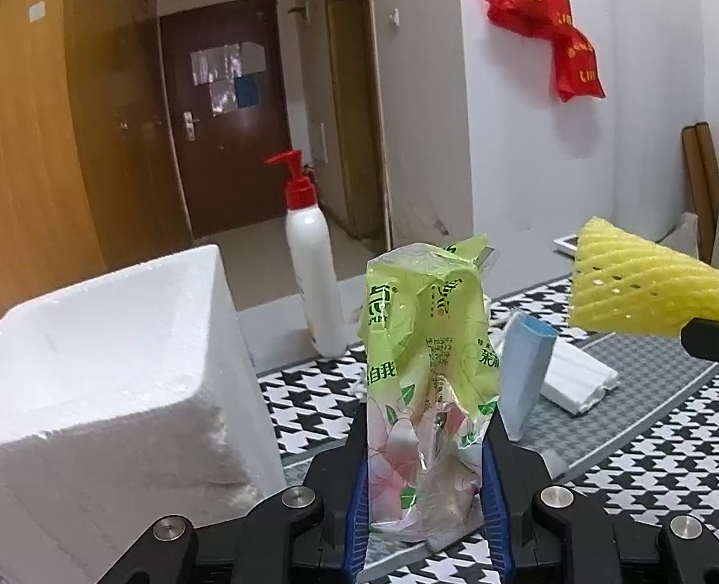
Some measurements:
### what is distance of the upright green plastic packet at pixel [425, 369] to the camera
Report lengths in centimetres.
10.5 centimetres

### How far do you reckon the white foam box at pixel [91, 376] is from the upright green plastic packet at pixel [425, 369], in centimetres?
28.1 centimetres

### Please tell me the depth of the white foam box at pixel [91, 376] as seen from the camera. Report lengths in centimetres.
27.6 centimetres

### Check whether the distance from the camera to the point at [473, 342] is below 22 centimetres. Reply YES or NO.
YES

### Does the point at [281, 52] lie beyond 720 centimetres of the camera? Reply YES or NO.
NO

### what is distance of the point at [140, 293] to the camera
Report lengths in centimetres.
26.9 centimetres

